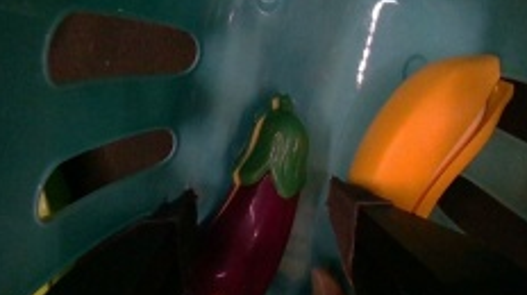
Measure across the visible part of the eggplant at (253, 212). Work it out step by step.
Real size ≈ 2.8 cm
Opposite edges: (227, 200), (290, 231)
Apparent size = √((290 − 227)² + (231 − 200)²) = 70 px
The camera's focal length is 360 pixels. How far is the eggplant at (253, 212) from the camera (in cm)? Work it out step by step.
Depth = focal length × real size ÷ apparent size = 360 × 2.8 ÷ 70 = 14.4 cm
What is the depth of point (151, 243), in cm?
10.0
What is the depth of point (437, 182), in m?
0.14
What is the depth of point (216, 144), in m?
0.17
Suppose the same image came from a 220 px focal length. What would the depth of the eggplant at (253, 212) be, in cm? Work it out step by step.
Depth = focal length × real size ÷ apparent size = 220 × 2.8 ÷ 70 = 8.8 cm
